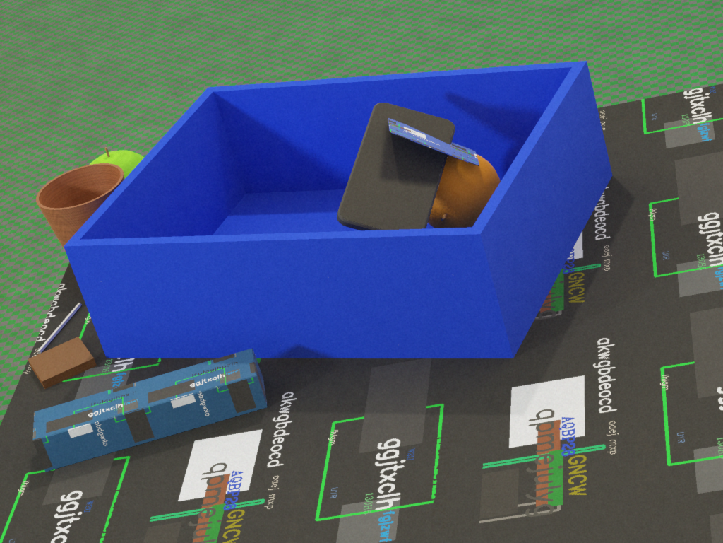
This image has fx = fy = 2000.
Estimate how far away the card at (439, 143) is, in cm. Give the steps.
True span: about 8.6 cm
Endpoints: (389, 125), (477, 158)
Apparent span = sqrt((477 - 389)^2 + (158 - 125)^2) = 94 px
Distance from the camera = focal length * true span / apparent span = 2000 * 8.6 / 94 = 183.0 cm
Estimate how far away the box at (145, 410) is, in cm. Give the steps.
True span: about 19.8 cm
Endpoints: (34, 443), (262, 377)
Apparent span = sqrt((262 - 34)^2 + (443 - 377)^2) = 237 px
Distance from the camera = focal length * true span / apparent span = 2000 * 19.8 / 237 = 167.1 cm
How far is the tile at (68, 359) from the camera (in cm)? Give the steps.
True span: about 5.2 cm
Endpoints: (35, 374), (88, 350)
Apparent span = sqrt((88 - 35)^2 + (374 - 350)^2) = 58 px
Distance from the camera = focal length * true span / apparent span = 2000 * 5.2 / 58 = 179.3 cm
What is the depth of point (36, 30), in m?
4.88
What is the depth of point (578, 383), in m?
1.59
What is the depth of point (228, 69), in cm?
434.5
